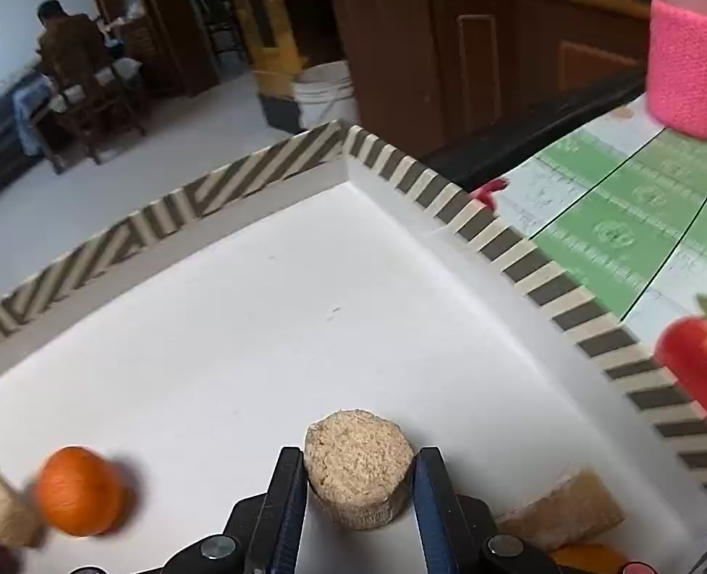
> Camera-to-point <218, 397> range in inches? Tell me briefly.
From the lens, point <218, 397> is about 6.0 inches away.
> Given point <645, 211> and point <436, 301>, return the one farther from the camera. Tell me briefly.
Of point <645, 211> and point <436, 301>, the one farther from the camera is point <645, 211>.
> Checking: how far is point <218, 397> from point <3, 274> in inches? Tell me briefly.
The segment joining point <218, 397> and point <3, 274> has a length of 103.2 inches.
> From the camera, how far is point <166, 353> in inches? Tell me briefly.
Point <166, 353> has a depth from the camera of 6.6 inches.
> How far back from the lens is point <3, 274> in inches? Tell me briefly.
From the lens, point <3, 274> is about 76.5 inches away.
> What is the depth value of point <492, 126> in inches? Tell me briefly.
The z-distance from the camera to point <492, 126> is 11.2 inches.
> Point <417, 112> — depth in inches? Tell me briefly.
Along the camera's viewing axis, point <417, 112> is 54.9 inches out.
